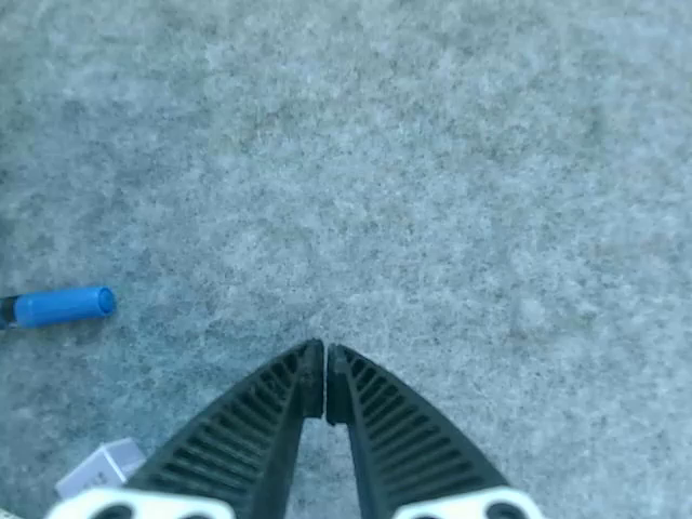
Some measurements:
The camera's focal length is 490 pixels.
Prompt: Work out how far point (588, 290) is from the camera's viewpoint.
Response: 0.142 m.

Prompt: What distance separates point (449, 170) from the camera?
Response: 0.153 m.

Prompt: Where along the depth axis is point (501, 361), counting from the camera?
Response: 0.140 m.

Prompt: depth from camera for point (119, 307)
Response: 0.153 m.

Prompt: How far away does point (535, 337) sit from the point where this was shot?
Response: 0.140 m.

Prompt: Give the 3D distance separating point (119, 307) and point (535, 337).
Response: 0.127 m.

Prompt: what is distance of point (581, 229) to the camera
Response: 0.146 m.

